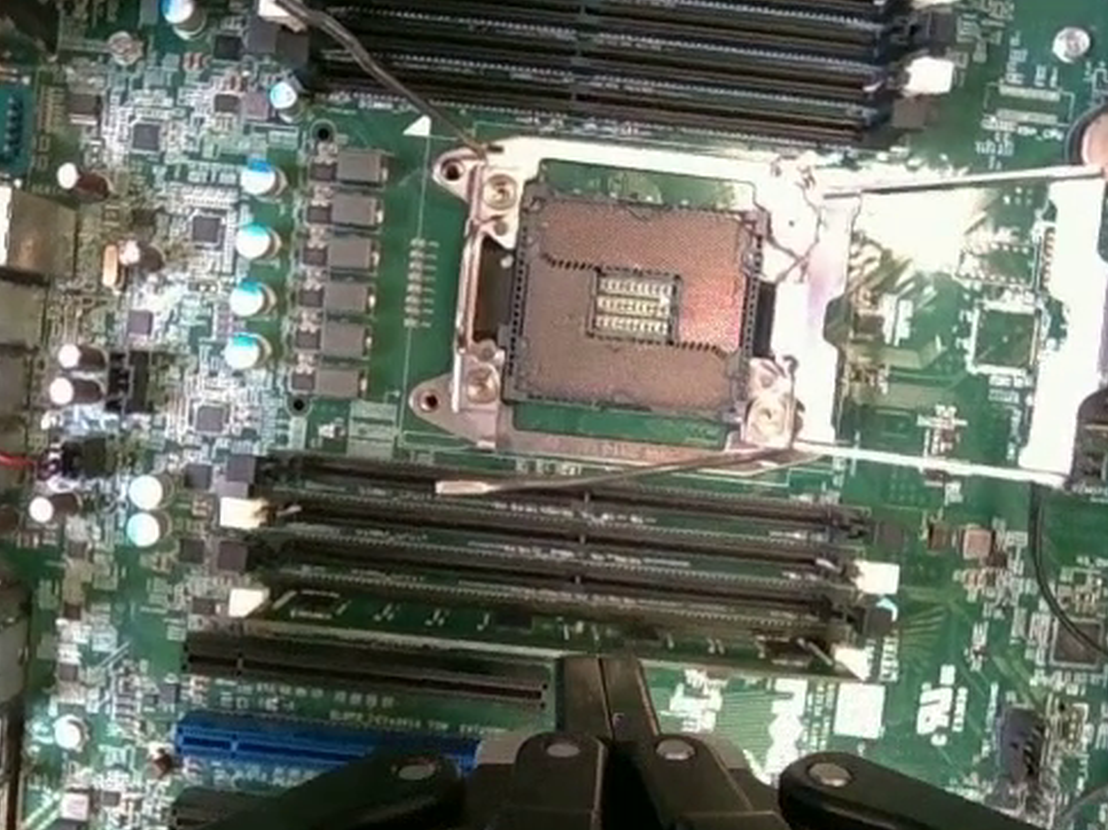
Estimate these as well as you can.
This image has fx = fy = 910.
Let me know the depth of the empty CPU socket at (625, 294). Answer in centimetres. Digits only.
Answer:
22.0
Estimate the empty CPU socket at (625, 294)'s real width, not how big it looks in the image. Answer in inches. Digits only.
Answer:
2.2
